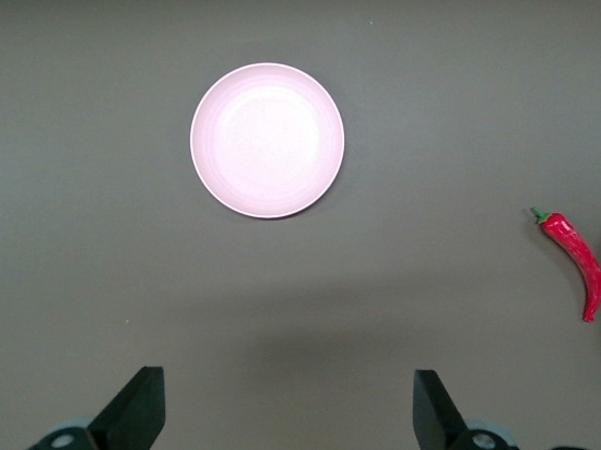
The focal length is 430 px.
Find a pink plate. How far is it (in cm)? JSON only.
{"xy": [268, 140], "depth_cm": 56.3}
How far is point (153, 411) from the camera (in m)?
0.141
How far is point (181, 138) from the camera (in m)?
0.568
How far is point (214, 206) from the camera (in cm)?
57.2
